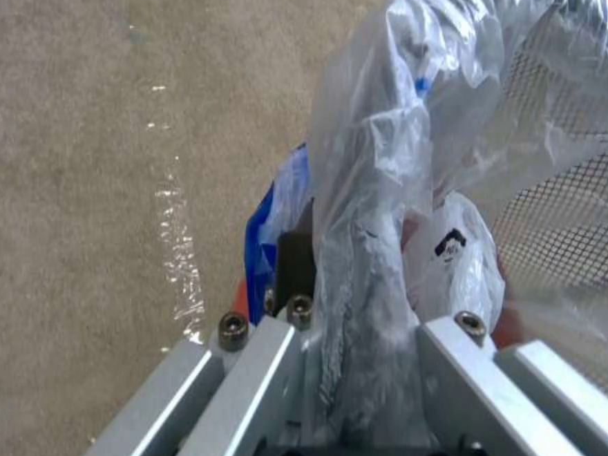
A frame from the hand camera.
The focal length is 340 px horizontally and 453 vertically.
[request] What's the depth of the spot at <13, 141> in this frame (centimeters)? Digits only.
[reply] 40.3
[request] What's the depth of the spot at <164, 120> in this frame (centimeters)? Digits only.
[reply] 50.4
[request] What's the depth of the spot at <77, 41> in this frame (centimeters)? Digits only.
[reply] 48.7
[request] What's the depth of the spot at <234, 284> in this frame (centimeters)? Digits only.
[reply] 46.9
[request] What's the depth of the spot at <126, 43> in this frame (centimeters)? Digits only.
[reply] 52.2
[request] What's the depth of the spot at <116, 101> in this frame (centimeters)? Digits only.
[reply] 48.1
